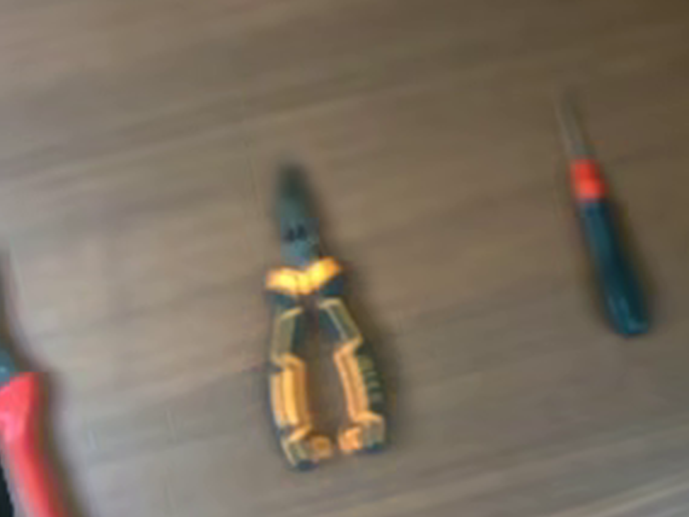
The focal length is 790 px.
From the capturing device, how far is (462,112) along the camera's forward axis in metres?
0.454

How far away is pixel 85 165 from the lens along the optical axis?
1.525 feet

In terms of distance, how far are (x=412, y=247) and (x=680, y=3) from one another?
22.7 centimetres

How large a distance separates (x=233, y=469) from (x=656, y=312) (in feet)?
0.785

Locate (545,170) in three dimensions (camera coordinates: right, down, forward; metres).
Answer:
(0.115, -0.051, 0.442)

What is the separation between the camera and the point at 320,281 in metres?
0.421

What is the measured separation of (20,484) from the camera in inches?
16.51

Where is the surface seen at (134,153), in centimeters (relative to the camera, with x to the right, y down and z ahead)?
(-12.3, -6.2, 46.4)

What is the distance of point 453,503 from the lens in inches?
16.06

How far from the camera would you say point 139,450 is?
16.78 inches

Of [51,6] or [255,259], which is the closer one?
[255,259]

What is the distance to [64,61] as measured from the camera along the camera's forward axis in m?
0.481

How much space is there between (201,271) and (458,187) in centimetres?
15.2

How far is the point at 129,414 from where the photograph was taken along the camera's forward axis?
43.1 cm

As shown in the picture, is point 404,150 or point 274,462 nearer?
point 274,462

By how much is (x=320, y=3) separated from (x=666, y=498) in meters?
0.341

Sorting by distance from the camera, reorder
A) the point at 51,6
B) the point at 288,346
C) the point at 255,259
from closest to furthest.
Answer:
the point at 288,346
the point at 255,259
the point at 51,6

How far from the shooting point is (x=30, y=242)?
17.98 inches

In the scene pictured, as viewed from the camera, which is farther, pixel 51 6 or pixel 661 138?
pixel 51 6

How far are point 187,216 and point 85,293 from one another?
6.9 centimetres

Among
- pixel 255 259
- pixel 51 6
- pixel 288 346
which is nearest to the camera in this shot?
pixel 288 346

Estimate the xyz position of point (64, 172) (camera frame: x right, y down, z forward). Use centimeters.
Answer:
(-16.3, -5.1, 46.5)

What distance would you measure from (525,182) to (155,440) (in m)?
0.245
